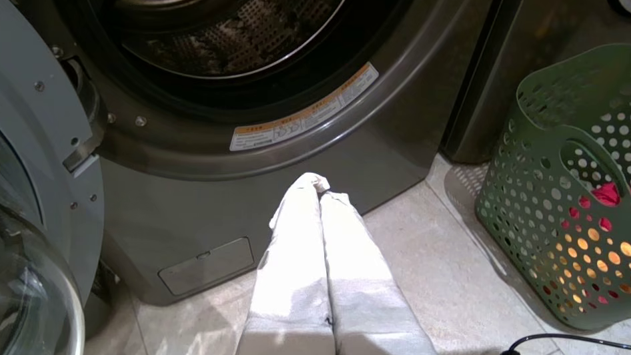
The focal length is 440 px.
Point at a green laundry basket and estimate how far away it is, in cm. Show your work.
Pixel: (605, 120)
Opposite edges: (590, 51), (590, 328)
Size in pixels = 328 − 51 = 277 px
Actual size ≈ 46.8 cm
Distance = focal length × actual size ÷ size in pixels = 440 × 46.8 ÷ 277 = 74.3 cm
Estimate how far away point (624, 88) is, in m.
0.76
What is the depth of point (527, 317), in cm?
80.9
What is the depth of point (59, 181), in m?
0.39
